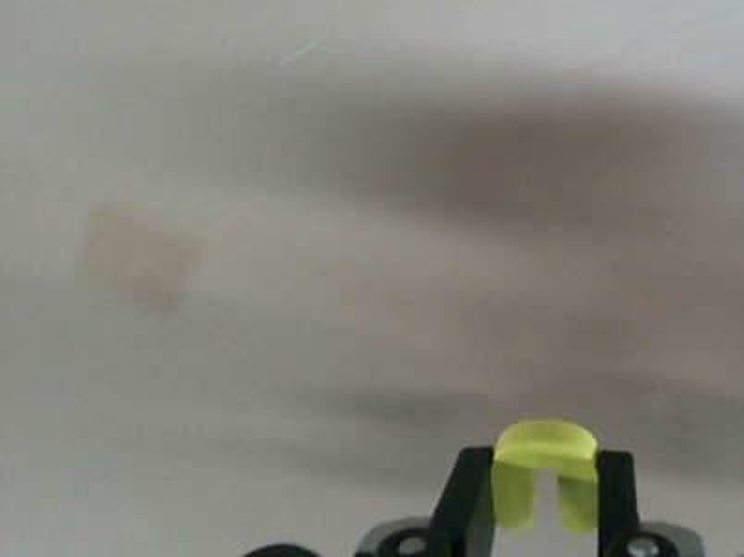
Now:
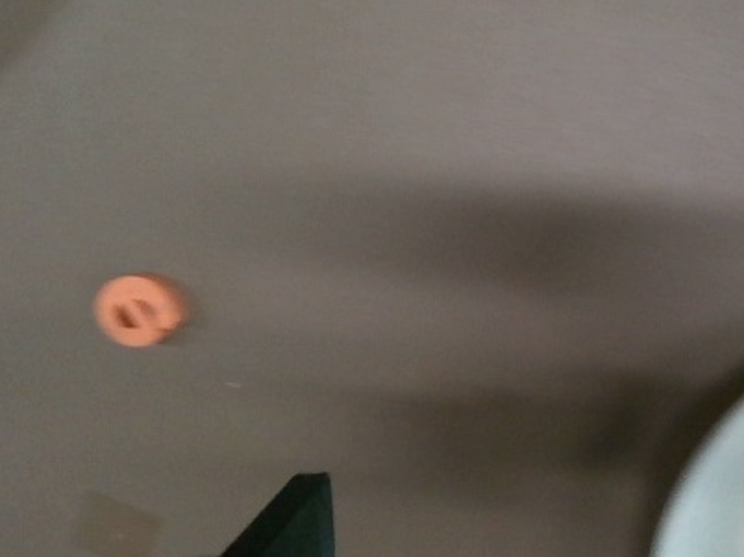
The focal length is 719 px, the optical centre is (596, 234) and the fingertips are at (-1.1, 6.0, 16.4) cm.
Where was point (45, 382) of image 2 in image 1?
[24, 36]
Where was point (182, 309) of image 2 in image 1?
out of view
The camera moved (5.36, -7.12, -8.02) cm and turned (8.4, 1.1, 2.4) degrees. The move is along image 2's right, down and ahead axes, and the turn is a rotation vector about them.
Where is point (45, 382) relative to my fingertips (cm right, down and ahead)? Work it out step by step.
Same point in image 1: (24, 36)
Lens distortion: small
With the camera's turn undone = (24, 36) rotated by (-8.4, -1.1, -2.4) degrees = (11, 167)
Disparity in y = 167 − 382 = -215 px
Pixels from centre = 167 − 234 = -67 px
Depth = (focal length × move down − pixels from centre × move ahead) ÷ disparity = (719 × (-7.12) − (-67) × (-8.02)) ÷ (-215) = (-5119.28 − 537.34) ÷ (-215) = -5656.62 ÷ (-215) = 26.3 cm
Right of the camera ≈ -20.5 cm
Down from the camera ≈ 5.5 cm
Offset = (right, down, depth) − fingertips = (-20.5, 5.5, 26.3) − (-1.1, 6.0, 16.4) = (-19.4, -0.5, 9.9) cm
Between the fingers? no
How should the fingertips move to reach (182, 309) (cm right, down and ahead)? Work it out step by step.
Same point in image 1: out of view, so can't triangulate
Depth by eye ≈ 25.7 cm
Right of the camera ≈ -15.0 cm
Down from the camera ≈ 2.7 cm
Offset = (right, down, depth) − fingertips = (-15.0, 2.7, 25.7) − (-1.1, 6.0, 16.4) = (-13.9, -3.3, 9.3) cm
Between the fingers? no
